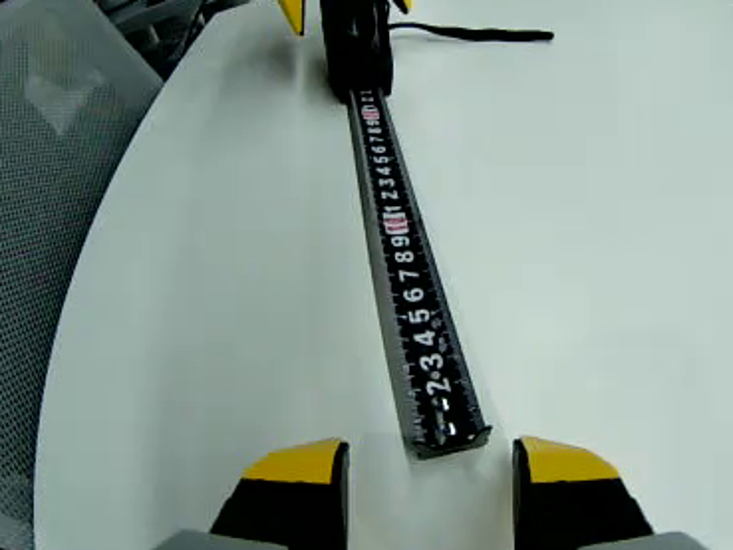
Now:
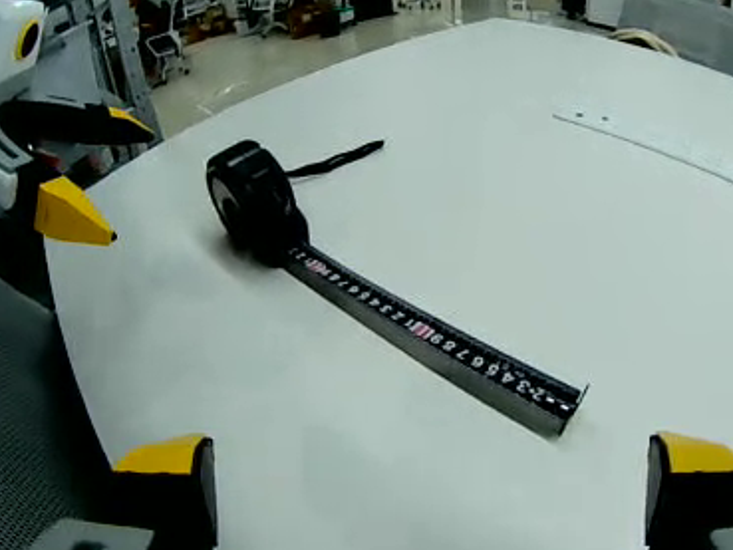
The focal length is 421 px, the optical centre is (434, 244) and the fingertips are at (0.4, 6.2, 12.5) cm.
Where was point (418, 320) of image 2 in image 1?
[404, 211]
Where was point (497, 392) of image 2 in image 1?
[397, 350]
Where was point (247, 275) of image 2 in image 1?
[314, 97]
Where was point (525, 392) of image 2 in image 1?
[425, 371]
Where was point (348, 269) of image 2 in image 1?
[394, 129]
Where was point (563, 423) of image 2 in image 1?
[432, 452]
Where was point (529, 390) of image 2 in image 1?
[433, 371]
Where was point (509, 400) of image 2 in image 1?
[399, 370]
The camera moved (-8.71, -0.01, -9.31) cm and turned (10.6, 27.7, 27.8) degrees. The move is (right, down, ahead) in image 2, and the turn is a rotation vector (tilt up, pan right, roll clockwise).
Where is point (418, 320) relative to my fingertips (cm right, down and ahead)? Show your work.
Same point in image 1: (404, 211)
Lens distortion: small
Without the rotation = (404, 211) rotated by (-10.6, -27.7, -27.8) degrees = (187, 365)
Shift in x = 187 − 418 = -231 px
Pixels from centre = 187 − 434 = -247 px
Depth = (focal length × move right − pixels from centre × move ahead) ÷ shift = (421 × (-8.71) − (-247) × (-9.31)) ÷ (-231) = (-3666.91 − 2299.57) ÷ (-231) = -5966.48 ÷ (-231) = 25.8 cm
Right of the camera = (x − centre x) × depth ÷ focal length = (418 − 434) × 25.8 ÷ 421 = -1.0 cm
Down from the camera = (y − centre y) × depth ÷ focal length = (320 − 244) × 25.8 ÷ 421 = 4.7 cm
From the fingertips = (right, down, depth) − fingertips = (-1.0, 4.7, 25.8) − (0.4, 6.2, 12.5) = (-1.4, -1.5, 13.3) cm
Between the fingers? no
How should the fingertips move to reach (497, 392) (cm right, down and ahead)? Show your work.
Same point in image 1: (397, 350)
Lens distortion: small
Without the rotation = (397, 350) rotated by (-10.6, -27.7, -27.8) degrees = (255, 522)
Shift in x = 255 − 497 = -242 px
Pixels from centre = 255 − 434 = -179 px
Depth = (focal length × move right − pixels from centre × move ahead) ÷ shift = (421 × (-8.71) − (-179) × (-9.31)) ÷ (-242) = (-3666.91 − 1666.49) ÷ (-242) = -5333.4 ÷ (-242) = 22.0 cm
Right of the camera ≈ 3.5 cm
Down from the camera ≈ 8.2 cm
From the fingertips = (right, down, depth) − fingertips = (3.5, 8.2, 22.0) − (0.4, 6.2, 12.5) = (3.1, 2.0, 9.5) cm
Between the fingers? no
